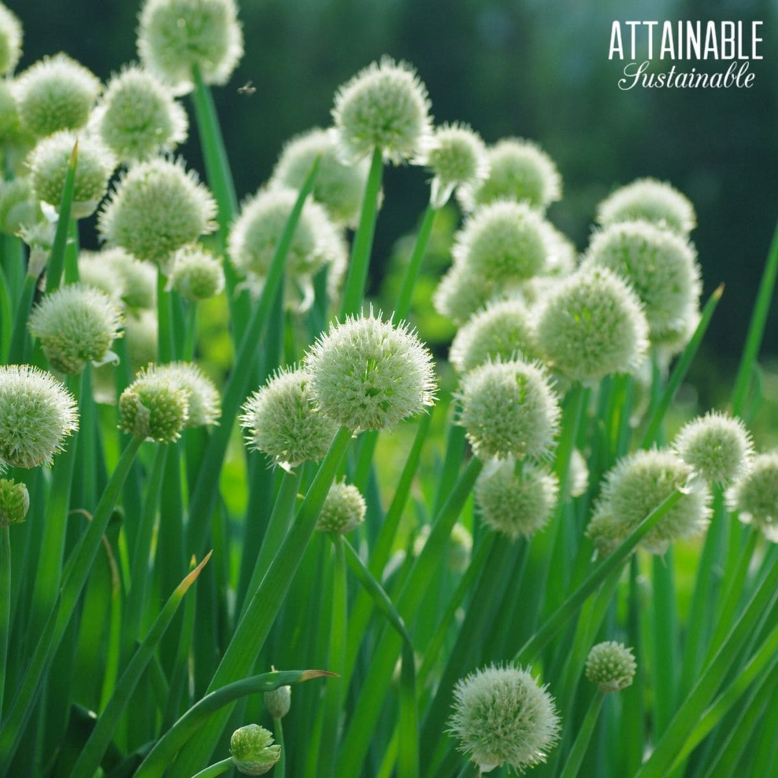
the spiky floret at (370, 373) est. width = 5.4 centimetres.
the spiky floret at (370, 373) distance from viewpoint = 61.1 centimetres.
